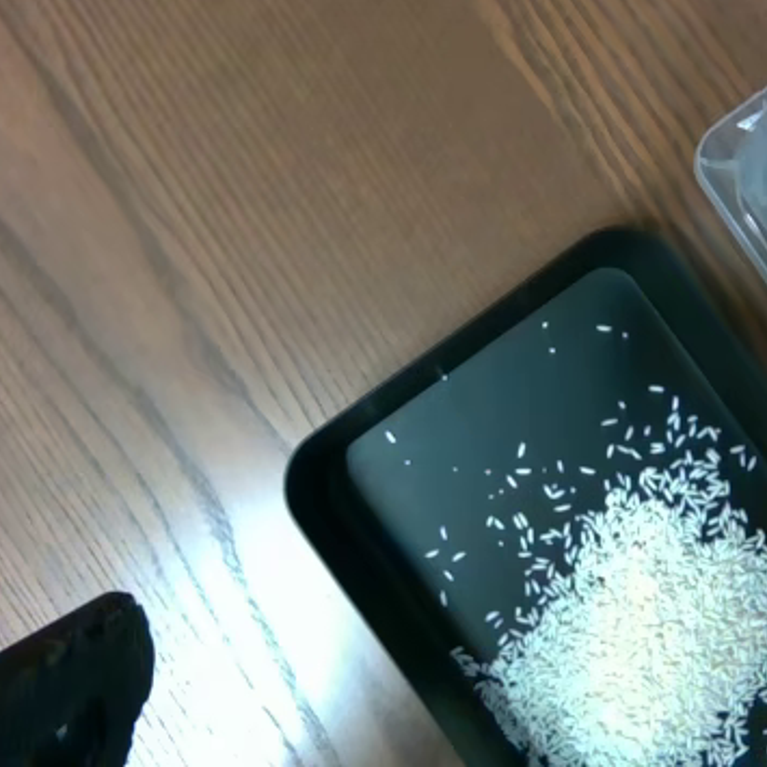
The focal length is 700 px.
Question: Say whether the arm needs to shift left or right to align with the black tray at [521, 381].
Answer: To reach the black tray at [521, 381], the hand has to go right.

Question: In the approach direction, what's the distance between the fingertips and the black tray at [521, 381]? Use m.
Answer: To be level with the black tray at [521, 381], the gripper must still advance 0.218 m.

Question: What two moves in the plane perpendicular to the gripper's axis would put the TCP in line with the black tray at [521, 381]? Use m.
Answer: The sideways and vertical offset from the gripper's axis to the black tray at [521, 381] is 0.030 m right and 0.070 m down.

